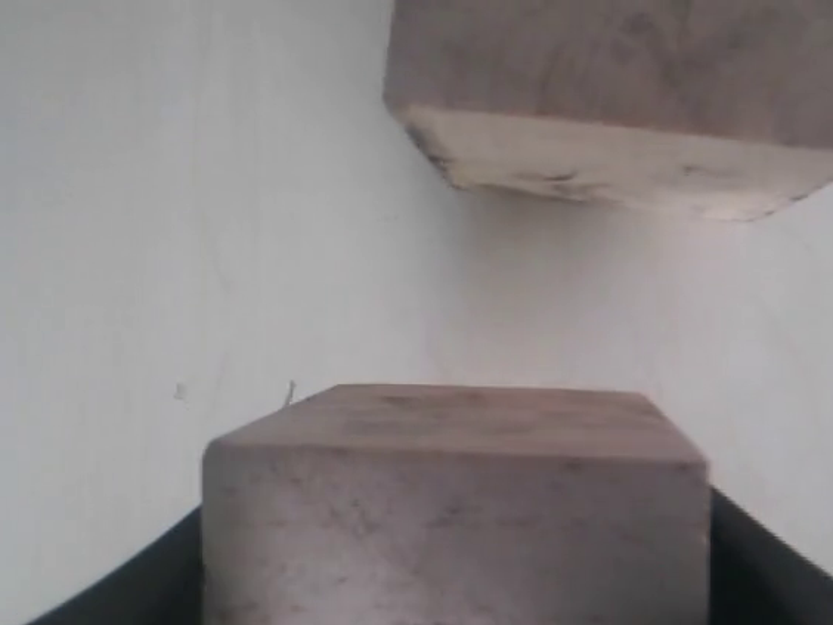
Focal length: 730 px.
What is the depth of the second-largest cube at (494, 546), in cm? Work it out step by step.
Physical size ≈ 5.9 cm
Edges: (203, 546), (709, 546)
Size in pixels = 709 − 203 = 506 px
Depth = focal length × physical size / size in pixels = 730 × 5.9 / 506 = 8.5 cm
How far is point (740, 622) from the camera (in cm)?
8.9
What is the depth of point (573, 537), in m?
0.079
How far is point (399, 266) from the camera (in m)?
0.196
